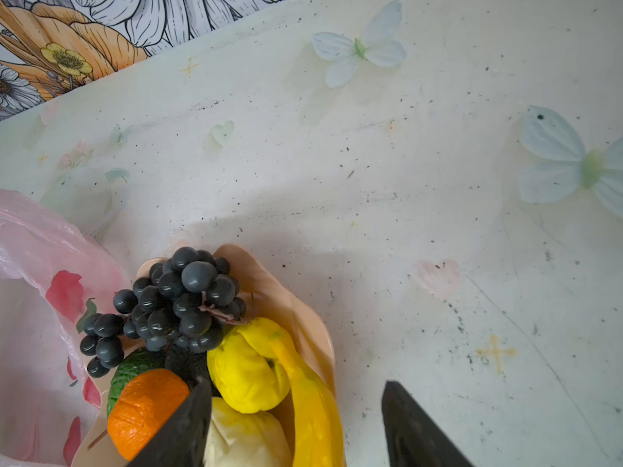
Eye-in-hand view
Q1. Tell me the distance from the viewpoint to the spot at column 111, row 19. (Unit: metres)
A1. It's roughly 0.380 m from the lens.

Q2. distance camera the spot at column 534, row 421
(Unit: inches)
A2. Maybe 7.5 in.

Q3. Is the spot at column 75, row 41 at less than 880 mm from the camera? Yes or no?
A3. Yes

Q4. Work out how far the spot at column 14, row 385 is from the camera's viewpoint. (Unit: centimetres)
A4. I'd say 34.1 cm.

